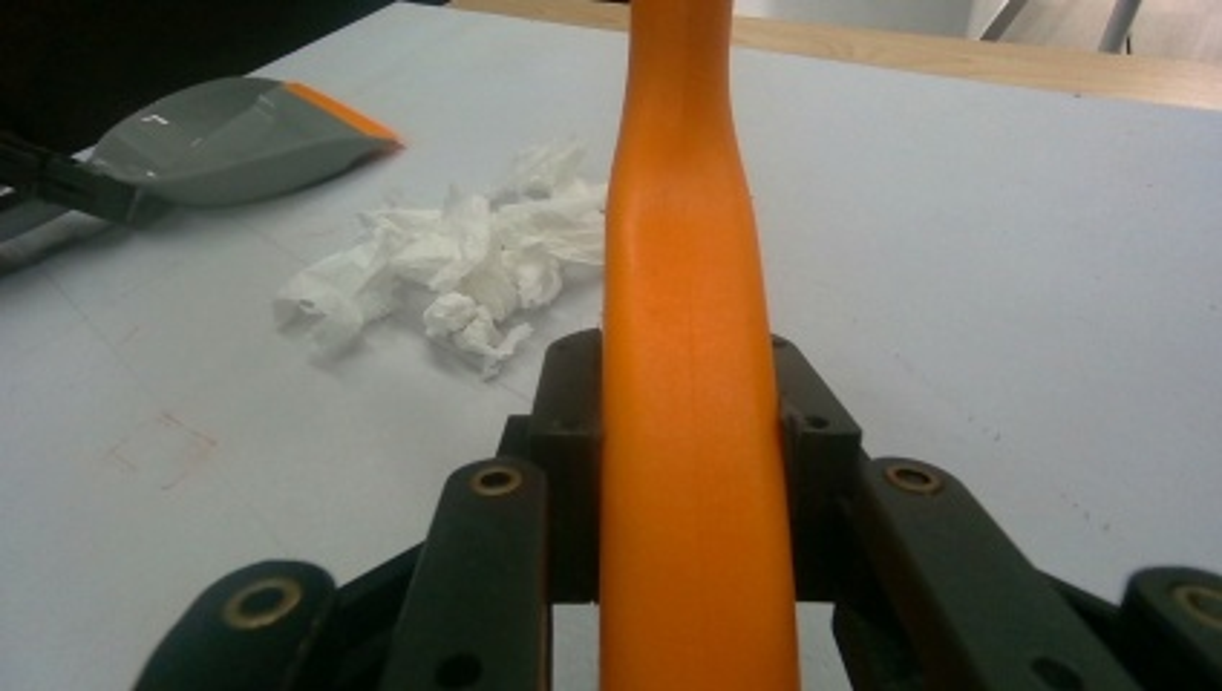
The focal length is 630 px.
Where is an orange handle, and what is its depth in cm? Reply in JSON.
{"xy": [698, 571], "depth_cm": 7.0}
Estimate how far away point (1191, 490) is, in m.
0.17
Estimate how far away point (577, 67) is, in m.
0.44
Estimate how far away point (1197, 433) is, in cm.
18.4
